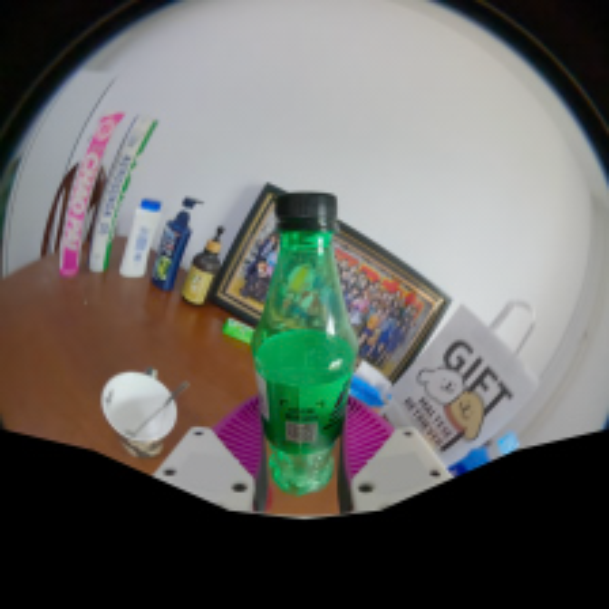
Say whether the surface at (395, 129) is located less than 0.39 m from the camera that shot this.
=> No
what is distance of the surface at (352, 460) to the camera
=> About 0.079 m
